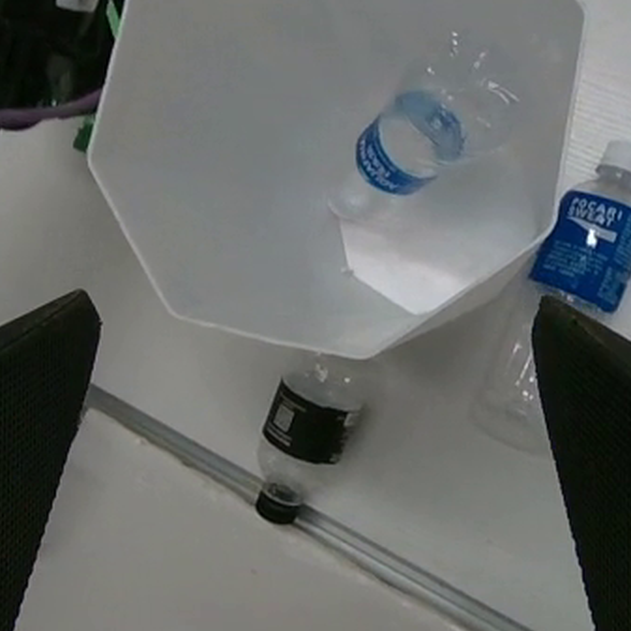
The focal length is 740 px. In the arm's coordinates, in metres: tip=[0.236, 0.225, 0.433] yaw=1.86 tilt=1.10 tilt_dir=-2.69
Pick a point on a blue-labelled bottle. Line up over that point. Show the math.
Blue-labelled bottle: at (586, 259)
Where the gripper would land: (503, 351)
Error right in the image ≈ 0.061 m
Error up in the image ≈ 0.059 m
Image right, in the arm's axes = (cos(yaw), sin(yaw)) = (cos(1.86), sin(1.86)) = (-0.285, 0.958)
Image up, in the arm's axes = (-sin(yaw), cos(yaw)) = (-0.958, -0.285)
Move = error right × image right + error up × image up = 0.061 × (-0.285, 0.958) + 0.059 × (-0.958, -0.285) = (-0.074, 0.042) m
Target = tip + move = (0.236, 0.225) + (-0.074, 0.042) = (0.162, 0.267) m
Distance to move = √((-0.074)² + 0.042²) = 0.085 m
Lined up to begin with (within 0.02 m)? 0.085 ≥ 0.02, so no
